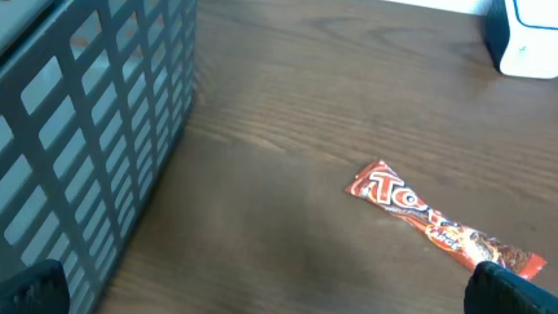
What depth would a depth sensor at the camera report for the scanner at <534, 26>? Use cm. approximately 53.0 cm
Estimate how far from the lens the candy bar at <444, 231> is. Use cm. approximately 40.7 cm
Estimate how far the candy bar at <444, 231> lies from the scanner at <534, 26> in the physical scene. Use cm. approximately 31.3 cm
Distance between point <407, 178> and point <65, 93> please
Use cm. approximately 35.5 cm
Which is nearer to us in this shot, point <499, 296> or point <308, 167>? point <499, 296>
